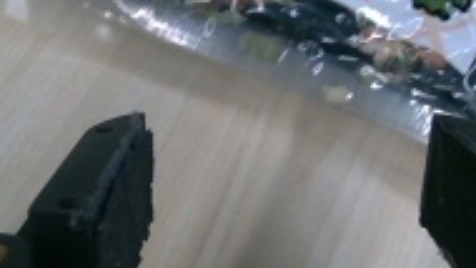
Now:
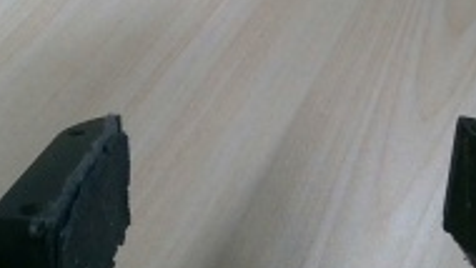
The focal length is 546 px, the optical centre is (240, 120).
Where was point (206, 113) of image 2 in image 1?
[101, 78]
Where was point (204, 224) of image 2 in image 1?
hidden
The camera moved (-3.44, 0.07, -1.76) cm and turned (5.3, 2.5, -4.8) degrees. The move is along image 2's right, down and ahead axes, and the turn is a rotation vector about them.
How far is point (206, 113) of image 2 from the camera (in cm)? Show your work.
Same point in image 1: (101, 78)
Lens distortion: small
Without the rotation = (101, 78) rotated by (-5.3, -2.5, 4.8) degrees = (78, 116)
Parallax in x = 78 - 206 = -128 px
Pixels from centre = 78 - 240 = -162 px
Depth = (focal length · move right - pixels from centre · move ahead) / parallax = (546 · (-3.44) - (-162) · (-1.76)) / (-128) = (-1878.24 - 285.12) / (-128) = -2163.36 / (-128) = 16.9 cm
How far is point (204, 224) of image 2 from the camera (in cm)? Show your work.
Same point in image 1: hidden, so can't triangulate
Depth ≈ 15.3 cm
